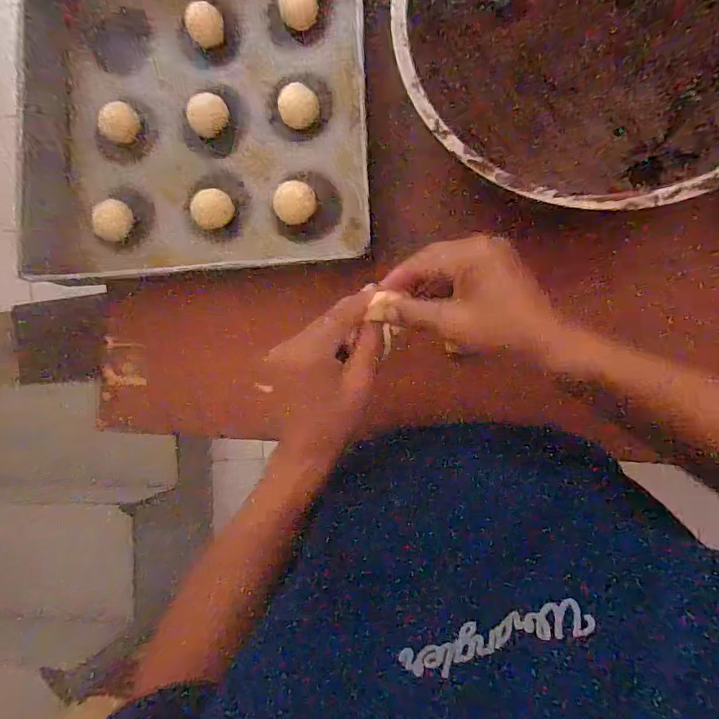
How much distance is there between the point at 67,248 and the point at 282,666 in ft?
1.732

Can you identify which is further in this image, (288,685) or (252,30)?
(252,30)

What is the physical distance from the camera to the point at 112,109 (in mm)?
583

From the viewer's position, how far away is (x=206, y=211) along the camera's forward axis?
22.09 inches

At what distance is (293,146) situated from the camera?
571mm

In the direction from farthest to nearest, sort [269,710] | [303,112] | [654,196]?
1. [303,112]
2. [654,196]
3. [269,710]

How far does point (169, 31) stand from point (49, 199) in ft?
0.844

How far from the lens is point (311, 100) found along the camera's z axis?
54.5 centimetres

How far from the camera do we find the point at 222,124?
22.57 inches

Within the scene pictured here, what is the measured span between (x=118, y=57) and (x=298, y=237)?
0.327 m

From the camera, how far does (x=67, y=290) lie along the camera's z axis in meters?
0.578

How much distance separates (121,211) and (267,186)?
183 mm

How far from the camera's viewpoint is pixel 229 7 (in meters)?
0.583

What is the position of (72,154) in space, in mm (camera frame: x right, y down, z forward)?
(-354, -253, 591)

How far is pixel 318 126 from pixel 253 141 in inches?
3.24

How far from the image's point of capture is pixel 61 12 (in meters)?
0.572

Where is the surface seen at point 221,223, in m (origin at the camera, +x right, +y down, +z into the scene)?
(-0.163, -0.162, 0.563)

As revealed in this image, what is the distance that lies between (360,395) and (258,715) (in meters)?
0.220

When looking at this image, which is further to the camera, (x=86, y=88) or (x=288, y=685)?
(x=86, y=88)

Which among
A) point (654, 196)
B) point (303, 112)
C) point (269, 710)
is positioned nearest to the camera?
point (269, 710)

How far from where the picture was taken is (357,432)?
38.2 centimetres

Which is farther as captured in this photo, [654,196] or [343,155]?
[343,155]

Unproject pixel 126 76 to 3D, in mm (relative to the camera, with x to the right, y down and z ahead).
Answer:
(-295, -359, 607)
